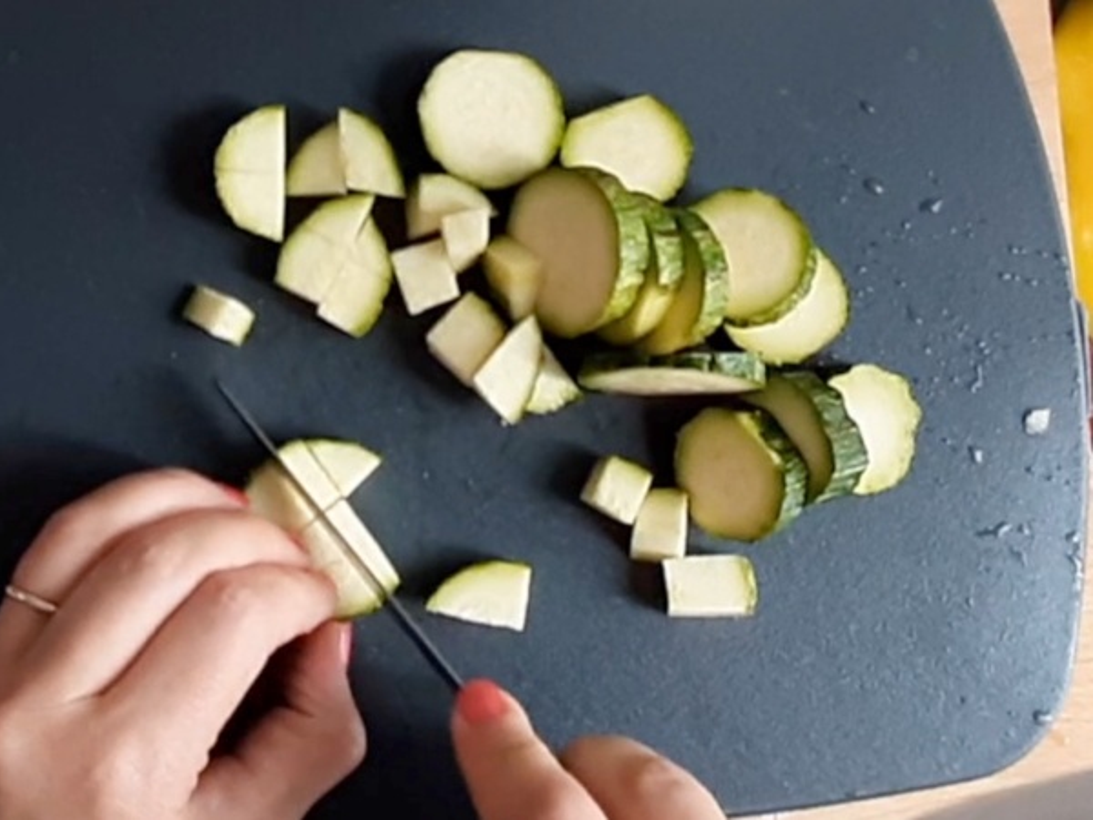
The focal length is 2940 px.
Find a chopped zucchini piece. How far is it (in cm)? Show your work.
Pixel: (254, 172)
Edges: (252, 232), (257, 110)
Apparent size = sqrt((257 - 252)^2 + (232 - 110)^2) = 122 px
Physical size: about 3.7 cm
Depth = focal length * physical size / apparent size = 2940 * 3.7 / 122 = 89.2 cm
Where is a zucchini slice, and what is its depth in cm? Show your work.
Pixel: (673, 374)
Edges: (578, 376), (764, 374)
Apparent size = sqrt((764 - 578)^2 + (376 - 374)^2) = 186 px
Physical size: about 5.5 cm
Depth = focal length * physical size / apparent size = 2940 * 5.5 / 186 = 86.9 cm
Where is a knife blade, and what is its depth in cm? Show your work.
Pixel: (348, 551)
Edges: (217, 383), (458, 689)
Apparent size = sqrt((458 - 217)^2 + (689 - 383)^2) = 390 px
Physical size: about 11.5 cm
Depth = focal length * physical size / apparent size = 2940 * 11.5 / 390 = 86.7 cm
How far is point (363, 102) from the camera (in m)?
0.90
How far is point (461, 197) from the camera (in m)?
0.89
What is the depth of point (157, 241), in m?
0.89
